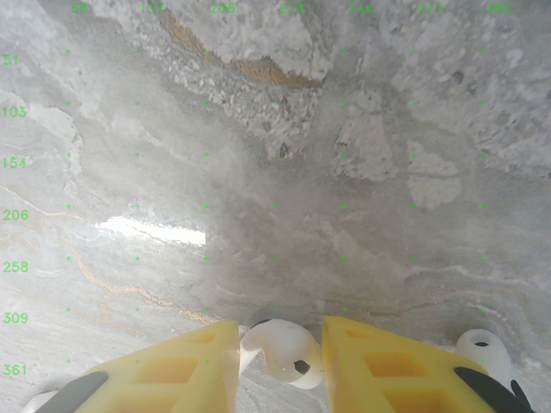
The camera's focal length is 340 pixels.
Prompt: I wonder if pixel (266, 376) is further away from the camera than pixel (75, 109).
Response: yes

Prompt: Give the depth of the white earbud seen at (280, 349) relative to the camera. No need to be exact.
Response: The distance between the camera and the white earbud seen at (280, 349) comes out to 9 cm.

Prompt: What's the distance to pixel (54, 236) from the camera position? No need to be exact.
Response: The distance between the camera and pixel (54, 236) comes out to 10 cm.

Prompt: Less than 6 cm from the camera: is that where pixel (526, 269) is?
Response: no

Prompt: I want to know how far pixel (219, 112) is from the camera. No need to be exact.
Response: The photo places pixel (219, 112) at a depth of 8 cm.

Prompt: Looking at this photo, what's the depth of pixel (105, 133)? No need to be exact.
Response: Measured from the camera, pixel (105, 133) is 8 cm away.

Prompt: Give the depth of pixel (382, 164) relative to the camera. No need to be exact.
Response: Relative to the camera, pixel (382, 164) sits at a depth of 8 cm.

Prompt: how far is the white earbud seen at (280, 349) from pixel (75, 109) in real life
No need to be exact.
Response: The 3D distance between pixel (75, 109) and the white earbud seen at (280, 349) comes to 8 cm.

